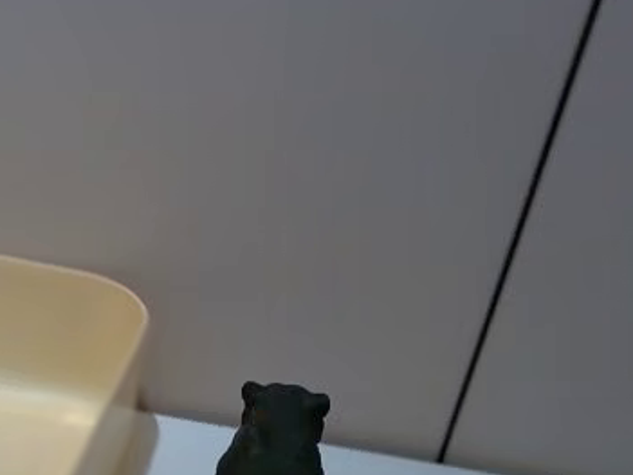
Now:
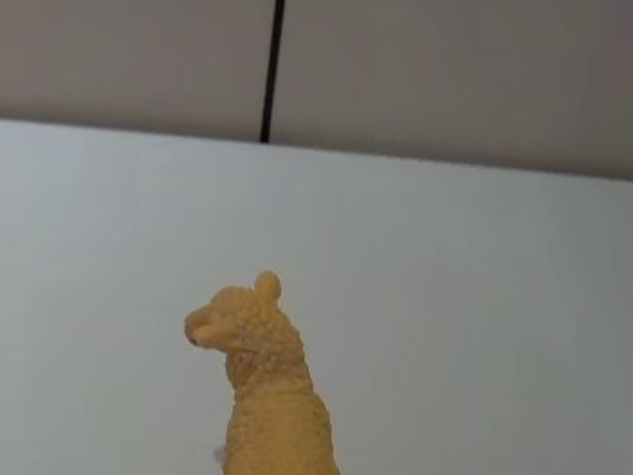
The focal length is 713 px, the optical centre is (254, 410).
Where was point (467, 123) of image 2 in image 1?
[621, 466]
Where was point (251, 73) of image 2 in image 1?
[446, 414]
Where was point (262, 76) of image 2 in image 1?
[454, 417]
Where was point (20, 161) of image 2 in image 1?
hidden
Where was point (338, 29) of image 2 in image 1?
[522, 392]
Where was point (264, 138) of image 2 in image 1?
[440, 460]
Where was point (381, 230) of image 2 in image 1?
out of view
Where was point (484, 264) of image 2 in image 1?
out of view
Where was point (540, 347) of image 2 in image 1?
out of view
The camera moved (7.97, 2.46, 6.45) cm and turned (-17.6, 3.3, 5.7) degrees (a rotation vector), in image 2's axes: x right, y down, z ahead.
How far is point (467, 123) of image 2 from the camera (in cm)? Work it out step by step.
Match in image 1: (621, 466)
Lens distortion: small
Without the rotation = (621, 466) rotated by (17.6, -3.3, -5.7) degrees = (573, 210)
Parallax in x = 573 - 467 = 106 px
Pixels from centre = 573 - 254 = 319 px
Depth = (focal length * move right - pixels from centre * move ahead) / parallax = (713 * 7.97 - 319 * 6.45) / 106 = (5682.61 - 2057.55) / 106 = 3625.06 / 106 = 34.2 cm
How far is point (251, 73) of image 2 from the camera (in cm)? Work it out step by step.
Match in image 1: (446, 414)
Lens distortion: small
Without the rotation = (446, 414) rotated by (17.6, -3.3, -5.7) degrees = (399, 172)
Parallax in x = 399 - 251 = 148 px
Pixels from centre = 399 - 254 = 145 px
Depth = (focal length * move right - pixels from centre * move ahead) / parallax = (713 * 7.97 - 145 * 6.45) / 148 = (5682.61 - 935.25) / 148 = 4747.36 / 148 = 32.1 cm
